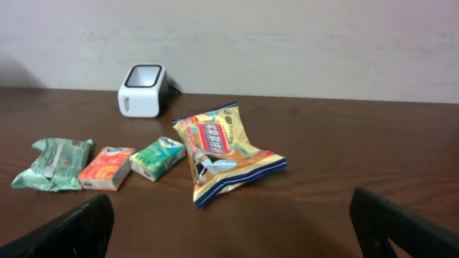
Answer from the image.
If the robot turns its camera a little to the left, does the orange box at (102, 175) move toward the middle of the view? Yes
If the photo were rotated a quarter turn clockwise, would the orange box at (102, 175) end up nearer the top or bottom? Top
